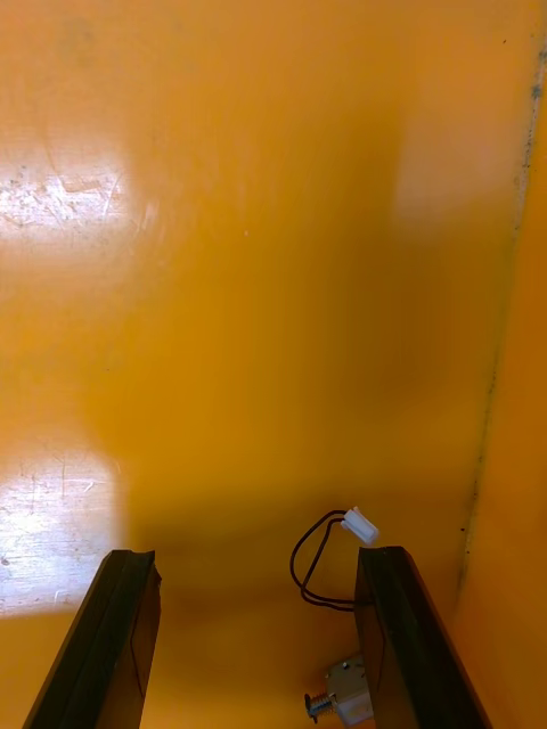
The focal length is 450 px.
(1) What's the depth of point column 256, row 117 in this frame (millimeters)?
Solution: roughly 86 mm
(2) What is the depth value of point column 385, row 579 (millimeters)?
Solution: roughly 88 mm
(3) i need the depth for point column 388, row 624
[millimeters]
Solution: roughly 78 mm
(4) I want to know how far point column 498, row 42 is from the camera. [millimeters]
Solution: roughly 87 mm
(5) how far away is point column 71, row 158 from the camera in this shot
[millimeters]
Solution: roughly 83 mm
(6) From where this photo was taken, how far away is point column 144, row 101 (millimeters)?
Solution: roughly 82 mm
